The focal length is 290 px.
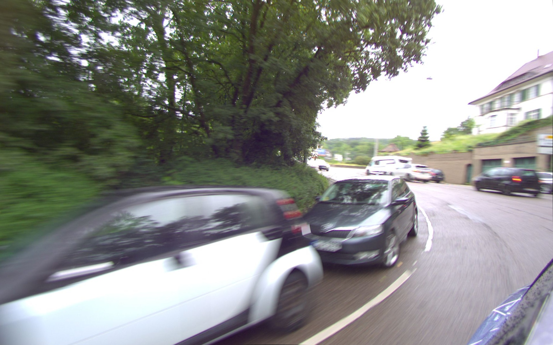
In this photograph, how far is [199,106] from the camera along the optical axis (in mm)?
10148

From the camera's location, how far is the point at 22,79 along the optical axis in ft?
17.2

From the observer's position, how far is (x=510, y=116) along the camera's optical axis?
38.2 metres

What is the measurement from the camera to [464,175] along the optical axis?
31.5 m

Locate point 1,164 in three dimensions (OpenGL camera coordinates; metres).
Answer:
(-4.42, 0.07, -4.66)

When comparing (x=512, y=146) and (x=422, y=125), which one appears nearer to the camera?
(x=512, y=146)

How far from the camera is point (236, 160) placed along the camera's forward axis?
36.2 feet

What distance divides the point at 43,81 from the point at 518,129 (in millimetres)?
41922

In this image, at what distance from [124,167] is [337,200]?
4.97 meters

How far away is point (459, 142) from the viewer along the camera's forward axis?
37987 millimetres

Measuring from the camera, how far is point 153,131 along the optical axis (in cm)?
1082

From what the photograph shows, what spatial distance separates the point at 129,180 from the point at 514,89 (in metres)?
50.5

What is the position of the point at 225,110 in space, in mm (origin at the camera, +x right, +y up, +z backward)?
(-1626, 1931, -9721)

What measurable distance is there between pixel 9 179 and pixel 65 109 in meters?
1.87

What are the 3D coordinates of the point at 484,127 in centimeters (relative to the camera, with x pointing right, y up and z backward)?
(3145, 595, -4255)

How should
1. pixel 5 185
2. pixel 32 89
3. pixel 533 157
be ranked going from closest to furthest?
pixel 5 185 < pixel 32 89 < pixel 533 157

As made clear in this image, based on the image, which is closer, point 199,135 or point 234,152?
point 234,152

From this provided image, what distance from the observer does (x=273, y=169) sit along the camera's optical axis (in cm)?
1132

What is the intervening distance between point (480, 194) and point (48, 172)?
17917 mm

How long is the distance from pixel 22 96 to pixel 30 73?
433 mm

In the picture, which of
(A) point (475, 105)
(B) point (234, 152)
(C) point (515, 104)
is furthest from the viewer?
(A) point (475, 105)

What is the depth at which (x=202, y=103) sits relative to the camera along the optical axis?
410 inches

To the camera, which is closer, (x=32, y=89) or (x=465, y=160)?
(x=32, y=89)
